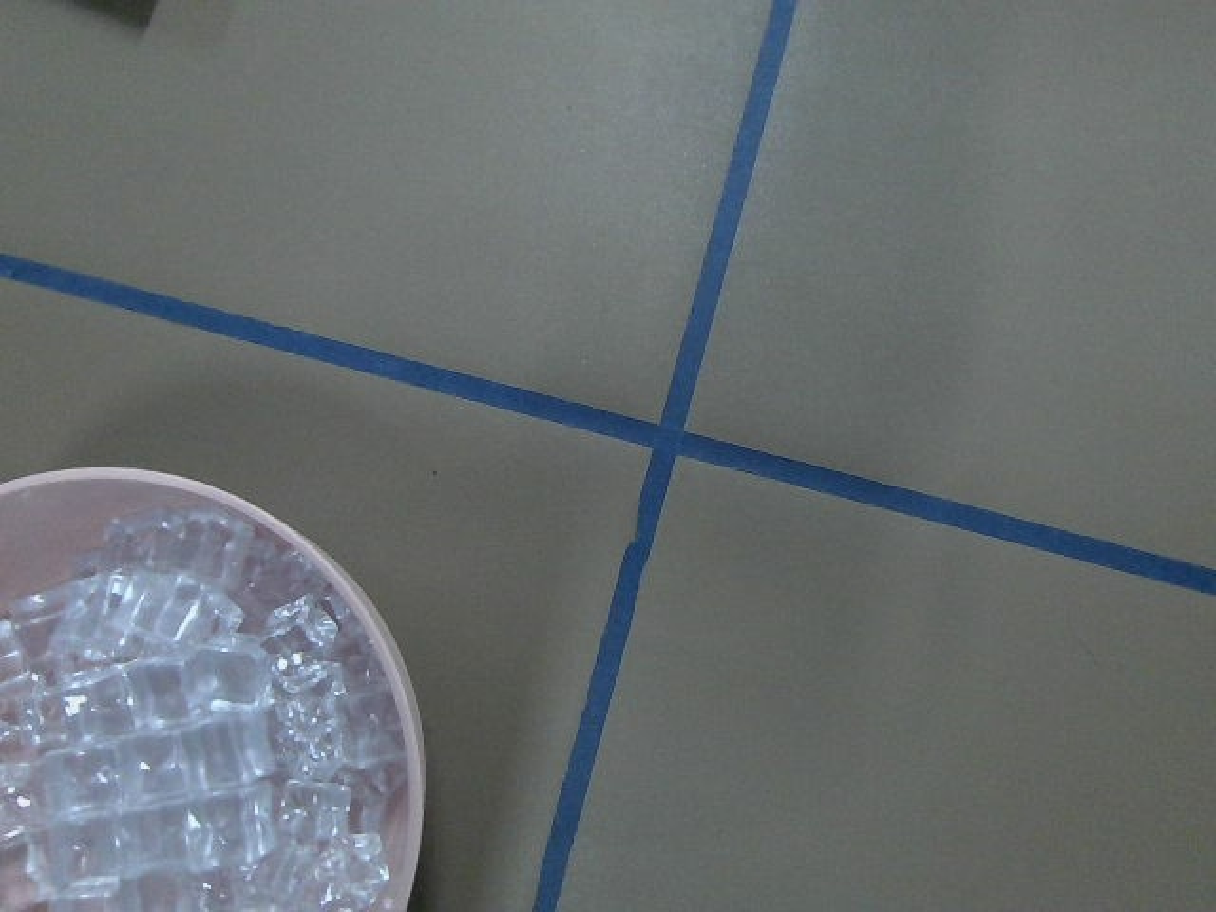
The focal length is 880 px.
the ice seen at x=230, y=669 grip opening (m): 0.027
